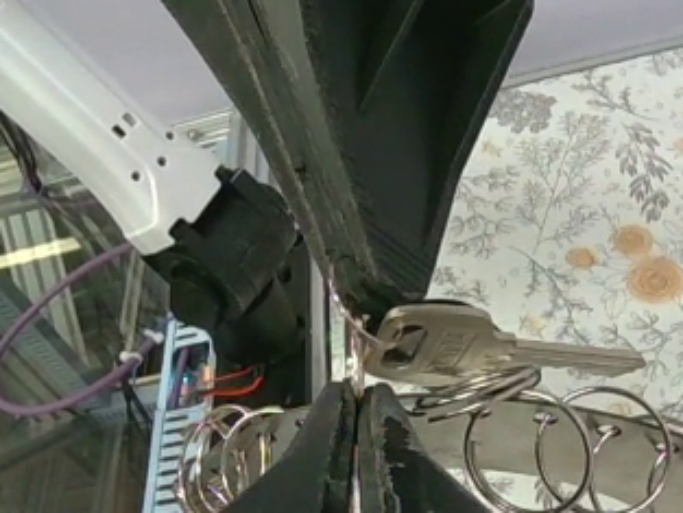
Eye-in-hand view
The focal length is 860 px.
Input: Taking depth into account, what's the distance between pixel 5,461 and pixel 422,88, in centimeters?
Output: Around 57.3 centimeters.
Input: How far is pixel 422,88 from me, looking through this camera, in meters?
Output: Around 0.172 meters.
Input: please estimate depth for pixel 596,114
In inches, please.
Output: Around 27.8 inches.
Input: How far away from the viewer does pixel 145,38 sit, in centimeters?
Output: Around 80.4 centimeters.
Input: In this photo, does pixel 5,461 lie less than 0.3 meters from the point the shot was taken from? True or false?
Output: False.
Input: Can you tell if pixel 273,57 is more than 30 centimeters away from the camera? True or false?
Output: False.
